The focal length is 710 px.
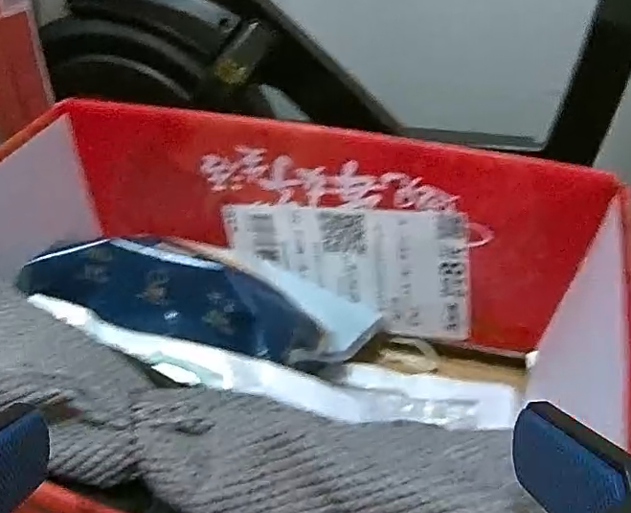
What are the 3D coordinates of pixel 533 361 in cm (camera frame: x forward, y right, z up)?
(36.0, 11.4, -5.5)

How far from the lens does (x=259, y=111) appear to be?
85.6 centimetres

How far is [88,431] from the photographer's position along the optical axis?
23.3cm

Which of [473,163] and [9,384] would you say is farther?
[473,163]

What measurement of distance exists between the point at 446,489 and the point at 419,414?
13.5 cm

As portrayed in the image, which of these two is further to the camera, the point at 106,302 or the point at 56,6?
the point at 56,6

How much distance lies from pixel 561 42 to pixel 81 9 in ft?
2.18

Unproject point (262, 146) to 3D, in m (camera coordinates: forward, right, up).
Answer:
(0.354, -0.026, 0.055)

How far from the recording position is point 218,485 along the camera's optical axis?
212 millimetres

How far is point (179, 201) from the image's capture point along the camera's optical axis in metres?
0.39

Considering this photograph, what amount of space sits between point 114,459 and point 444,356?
207mm

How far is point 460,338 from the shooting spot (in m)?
0.37

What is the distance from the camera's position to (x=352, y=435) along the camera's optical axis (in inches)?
8.73

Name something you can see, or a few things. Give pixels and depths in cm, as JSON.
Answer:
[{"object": "pouch", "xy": [172, 290], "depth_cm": 30.3}, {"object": "cloth", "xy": [220, 433], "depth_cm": 22.9}]

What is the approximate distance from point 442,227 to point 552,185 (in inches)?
2.28

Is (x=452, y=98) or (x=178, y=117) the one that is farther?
(x=452, y=98)

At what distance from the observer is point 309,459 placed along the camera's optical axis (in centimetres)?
21.1

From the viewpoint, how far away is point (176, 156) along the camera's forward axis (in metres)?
0.37
